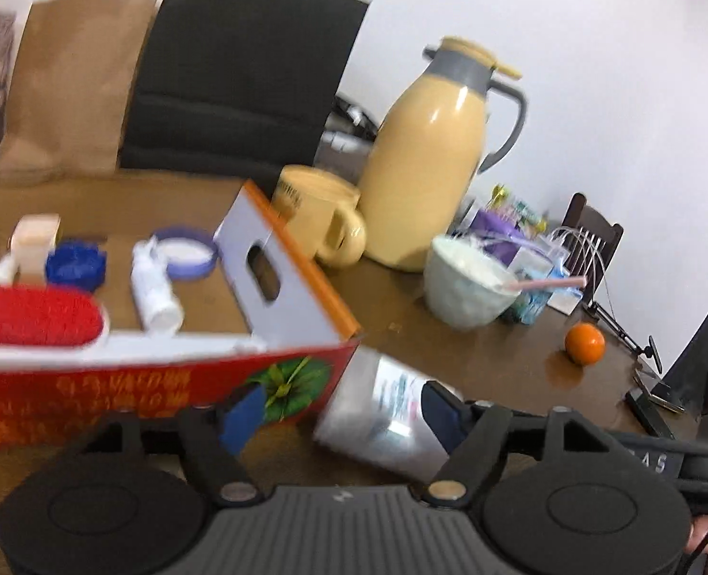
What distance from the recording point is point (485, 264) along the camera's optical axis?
0.430 metres

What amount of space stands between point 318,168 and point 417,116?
6.42 inches

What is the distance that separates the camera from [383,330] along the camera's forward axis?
0.333 metres

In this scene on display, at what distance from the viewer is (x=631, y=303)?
1.094m

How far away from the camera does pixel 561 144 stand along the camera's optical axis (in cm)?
81.6

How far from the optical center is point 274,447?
7.34 inches

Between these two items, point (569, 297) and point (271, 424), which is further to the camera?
point (569, 297)

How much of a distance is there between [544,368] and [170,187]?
464 millimetres

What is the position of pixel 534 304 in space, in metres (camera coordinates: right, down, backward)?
(0.262, 0.023, -0.471)

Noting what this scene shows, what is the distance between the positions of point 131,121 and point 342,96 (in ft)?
0.994

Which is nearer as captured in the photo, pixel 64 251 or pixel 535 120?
pixel 64 251

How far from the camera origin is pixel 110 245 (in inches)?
10.86

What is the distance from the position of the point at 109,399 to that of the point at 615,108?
136.3cm

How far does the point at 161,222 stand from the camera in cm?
30.4

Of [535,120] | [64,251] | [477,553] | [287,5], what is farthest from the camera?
[535,120]

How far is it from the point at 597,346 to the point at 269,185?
51.1 cm

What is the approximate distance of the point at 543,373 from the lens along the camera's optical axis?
380 mm

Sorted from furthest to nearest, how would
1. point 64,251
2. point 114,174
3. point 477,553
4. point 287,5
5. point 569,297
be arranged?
point 569,297 → point 287,5 → point 114,174 → point 64,251 → point 477,553

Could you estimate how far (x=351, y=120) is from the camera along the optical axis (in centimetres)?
47.2

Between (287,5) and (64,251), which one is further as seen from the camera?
(287,5)

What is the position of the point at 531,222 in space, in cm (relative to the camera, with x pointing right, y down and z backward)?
(43.6, -16.3, -79.3)

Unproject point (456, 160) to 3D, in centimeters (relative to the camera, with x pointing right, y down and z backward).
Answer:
(12.5, -15.5, -40.2)

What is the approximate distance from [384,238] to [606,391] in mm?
393
